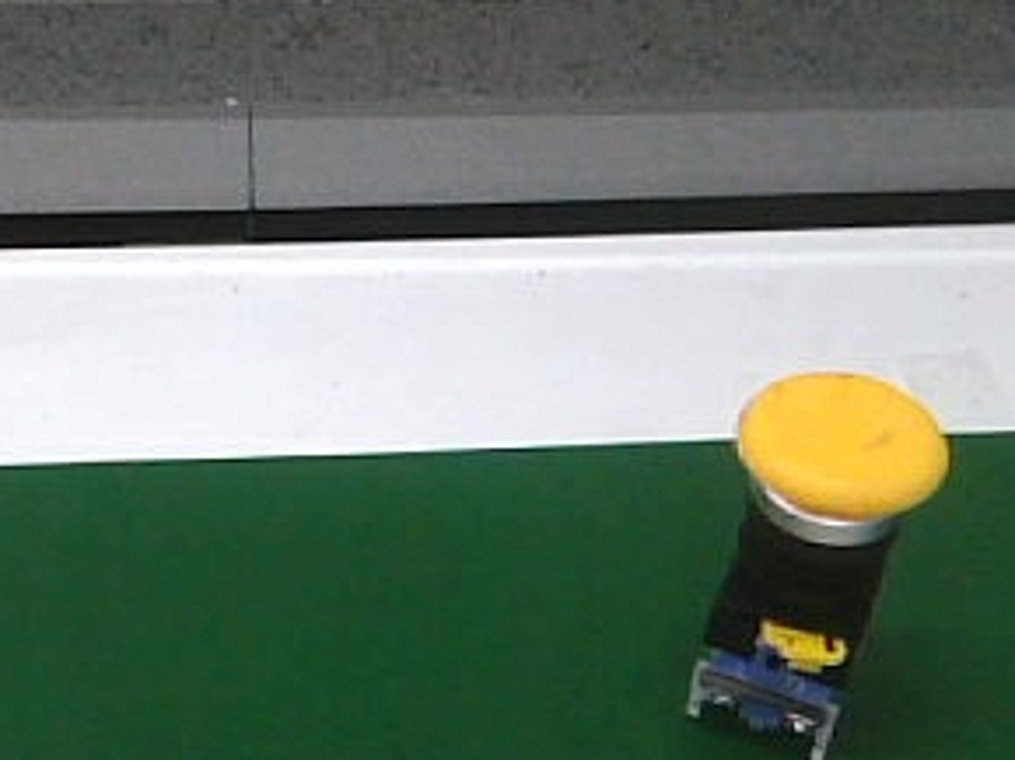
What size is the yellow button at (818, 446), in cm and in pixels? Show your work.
Actual size ≈ 3.7 cm
Opposite edges: (740, 446), (946, 446)
Size in the image = 946 - 740 = 206 px
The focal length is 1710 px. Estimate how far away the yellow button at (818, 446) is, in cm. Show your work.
Depth = focal length × actual size / size in the image = 1710 × 3.7 / 206 = 30.7 cm
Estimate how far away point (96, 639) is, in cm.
38.8
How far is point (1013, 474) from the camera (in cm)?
42.7
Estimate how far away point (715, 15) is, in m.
0.56
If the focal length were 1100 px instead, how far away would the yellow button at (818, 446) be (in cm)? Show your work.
Depth = focal length × actual size / size in the image = 1100 × 3.7 / 206 = 19.8 cm
